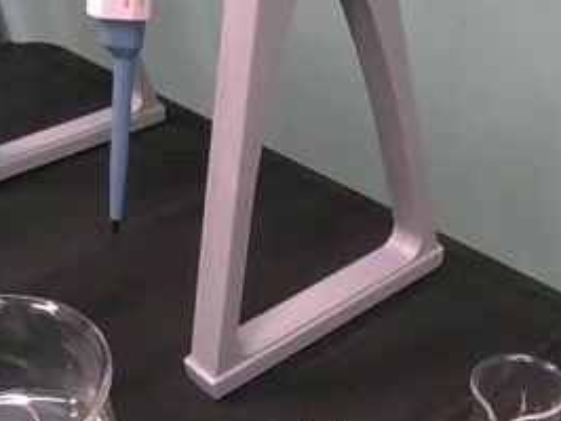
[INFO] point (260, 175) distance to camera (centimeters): 58.6
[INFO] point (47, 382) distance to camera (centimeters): 29.4
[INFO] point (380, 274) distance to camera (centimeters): 45.9
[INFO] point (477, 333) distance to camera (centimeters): 43.5
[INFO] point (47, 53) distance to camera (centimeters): 80.3
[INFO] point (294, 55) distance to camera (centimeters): 97.5
